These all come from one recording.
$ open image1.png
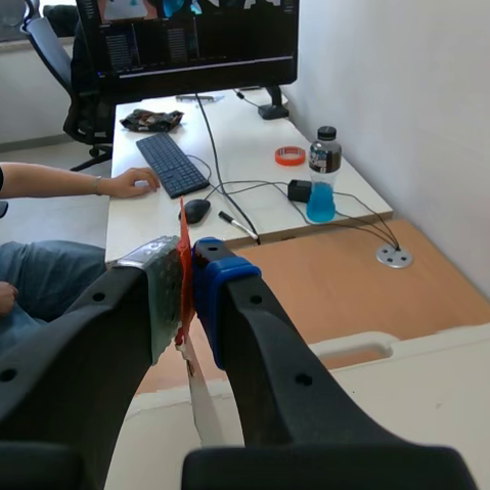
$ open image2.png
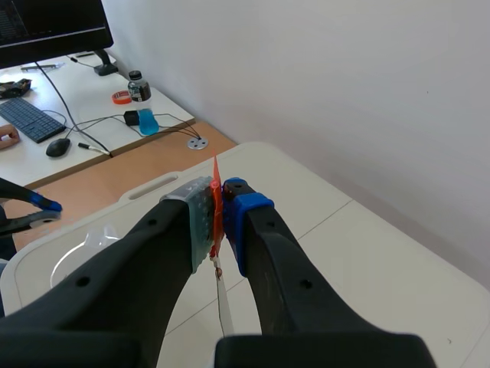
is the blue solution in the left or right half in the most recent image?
left
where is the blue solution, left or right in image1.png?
right
